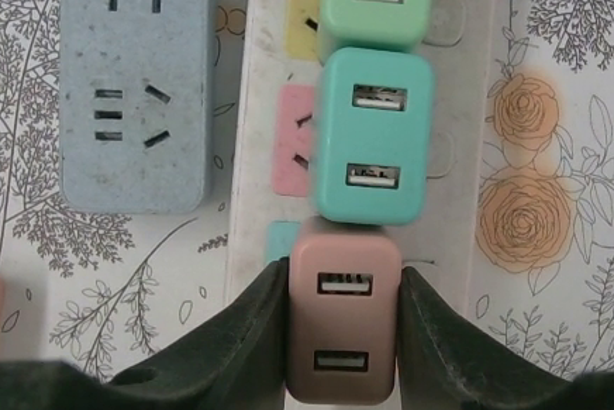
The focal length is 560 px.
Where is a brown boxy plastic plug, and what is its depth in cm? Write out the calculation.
Location: (342, 343)
Opposite edges: (342, 405), (345, 227)
Apparent size = √((345 − 342)² + (405 − 227)²) = 178 px
Real size ≈ 4.1 cm
Distance from the camera = focal length × real size / apparent size = 560 × 4.1 / 178 = 12.9 cm
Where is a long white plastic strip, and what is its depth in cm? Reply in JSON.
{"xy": [482, 82], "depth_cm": 17.9}
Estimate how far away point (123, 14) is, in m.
0.166
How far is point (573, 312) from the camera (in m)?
0.215
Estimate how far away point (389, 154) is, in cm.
12.7
